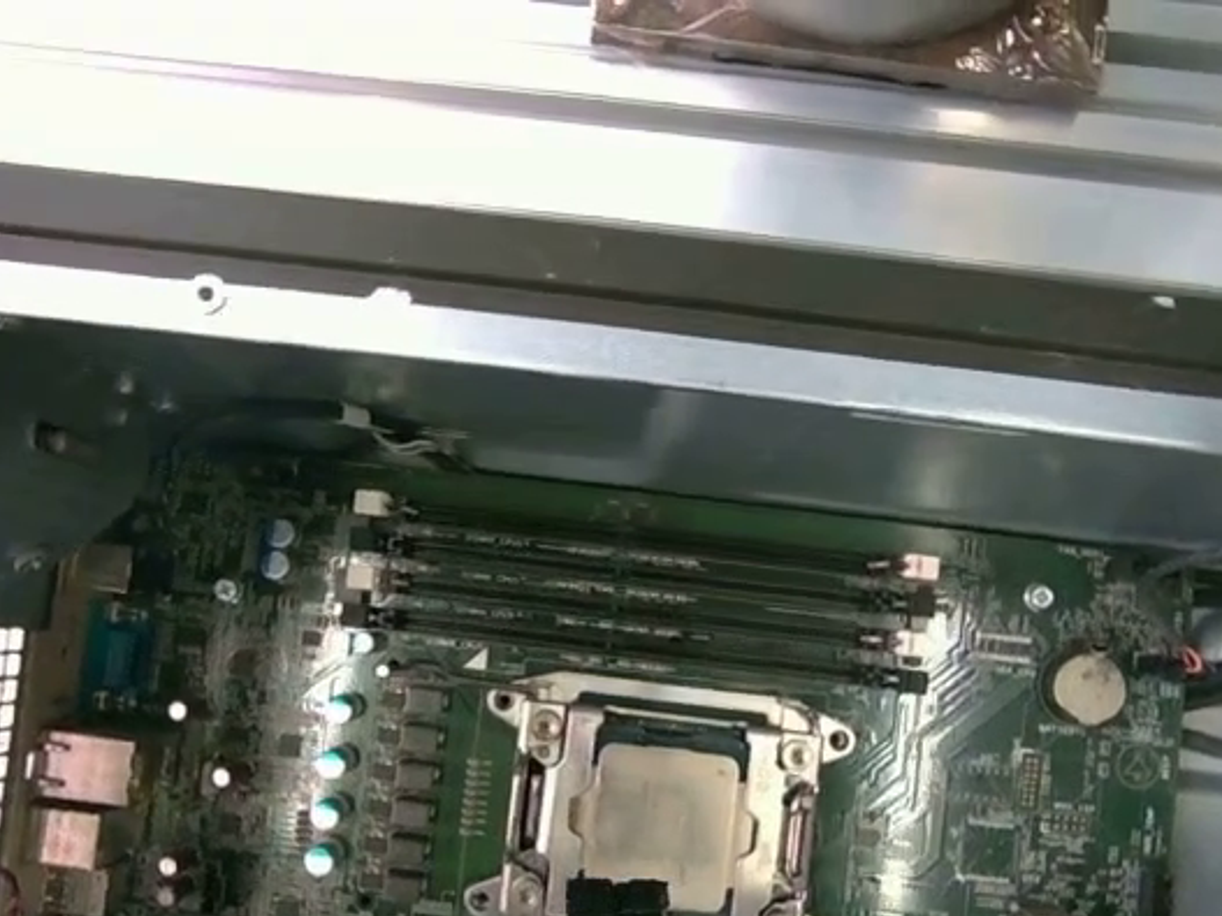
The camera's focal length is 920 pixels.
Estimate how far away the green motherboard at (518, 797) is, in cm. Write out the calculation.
Actual size ≈ 28.3 cm
Edges: (132, 779), (1170, 828)
Apparent size = √((1170 - 132)² + (828 - 779)²) = 1039 px
Distance = focal length · actual size / apparent size = 920 · 28.3 / 1039 = 25.1 cm
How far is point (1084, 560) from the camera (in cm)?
25.8
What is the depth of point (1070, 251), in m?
0.289
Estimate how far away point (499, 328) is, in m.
0.113
